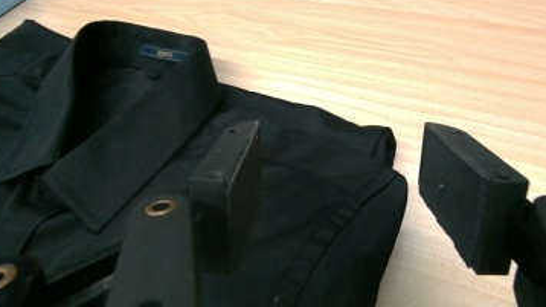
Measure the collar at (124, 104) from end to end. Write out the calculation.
Real span ≈ 13.8 cm
Edge pixels: (70, 207), (164, 31)
Apparent span = √((164 − 70)² + (207 − 31)²) = 200 px
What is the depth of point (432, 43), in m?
0.268
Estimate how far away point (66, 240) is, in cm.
19.1
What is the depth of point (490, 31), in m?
0.269
